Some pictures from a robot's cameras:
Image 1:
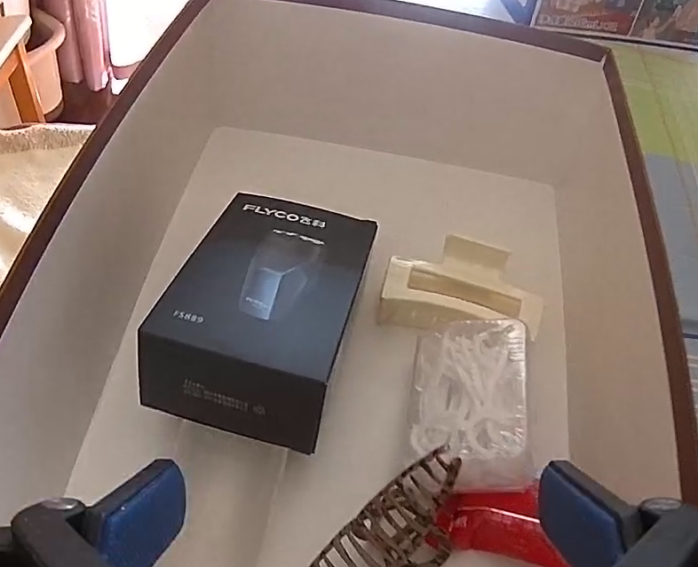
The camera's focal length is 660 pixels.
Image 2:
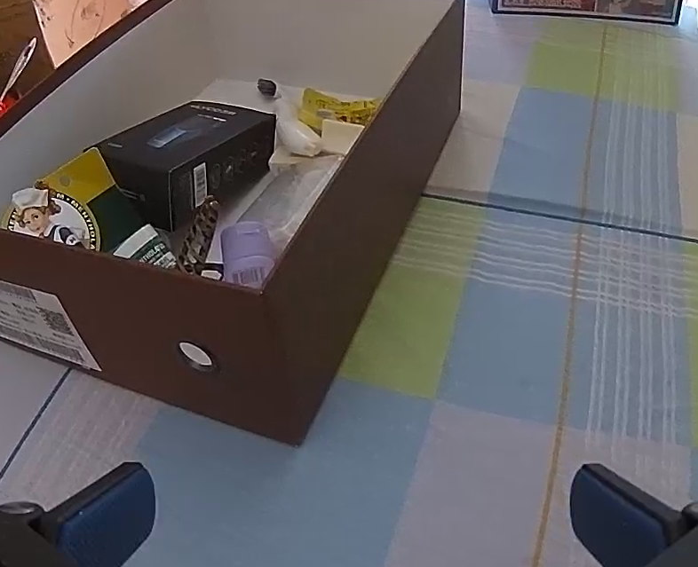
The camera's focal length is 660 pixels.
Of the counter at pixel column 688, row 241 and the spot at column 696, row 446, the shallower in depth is the spot at column 696, row 446.
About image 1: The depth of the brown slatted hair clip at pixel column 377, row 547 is 0.249 meters.
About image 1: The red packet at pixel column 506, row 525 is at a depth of 0.265 meters.
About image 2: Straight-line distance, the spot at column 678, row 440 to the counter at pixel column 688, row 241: 0.170 meters.
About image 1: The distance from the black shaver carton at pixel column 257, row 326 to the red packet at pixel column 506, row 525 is 0.136 meters.
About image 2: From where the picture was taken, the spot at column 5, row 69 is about 1.139 meters away.
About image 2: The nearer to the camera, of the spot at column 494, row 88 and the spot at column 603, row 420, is the spot at column 603, row 420.
